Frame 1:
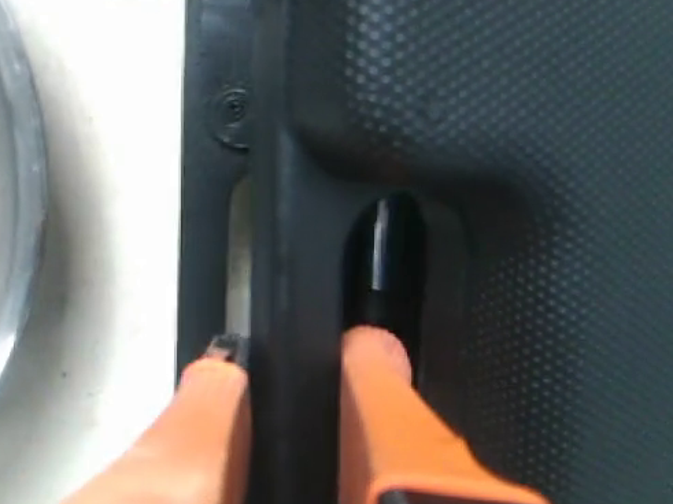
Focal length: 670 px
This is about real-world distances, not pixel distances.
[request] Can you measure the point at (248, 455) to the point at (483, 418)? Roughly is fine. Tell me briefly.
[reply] 35 millimeters or so.
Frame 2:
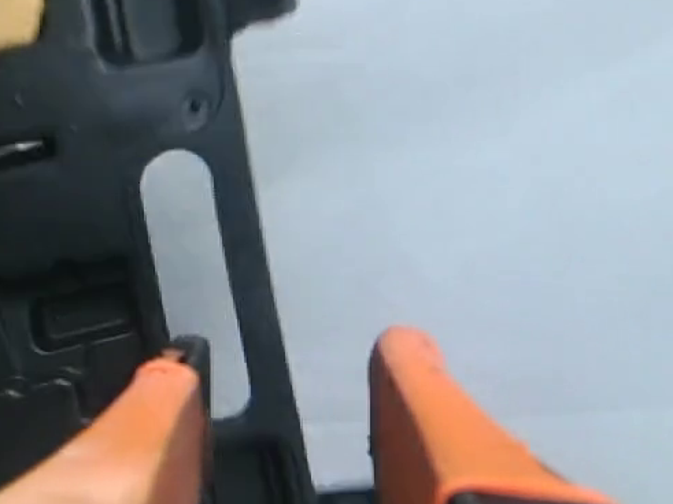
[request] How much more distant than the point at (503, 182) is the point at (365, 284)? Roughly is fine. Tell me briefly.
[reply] by 52 millimeters
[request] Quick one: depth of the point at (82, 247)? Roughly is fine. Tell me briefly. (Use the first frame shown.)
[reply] Somewhere near 204 millimeters.
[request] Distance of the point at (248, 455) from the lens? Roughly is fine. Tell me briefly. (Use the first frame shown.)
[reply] 94 millimeters.
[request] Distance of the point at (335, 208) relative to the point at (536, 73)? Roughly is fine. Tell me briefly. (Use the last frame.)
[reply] Somewhere around 115 millimeters.
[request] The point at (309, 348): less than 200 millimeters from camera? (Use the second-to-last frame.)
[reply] yes
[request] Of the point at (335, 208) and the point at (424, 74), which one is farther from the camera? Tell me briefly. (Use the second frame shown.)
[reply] That would be the point at (335, 208).
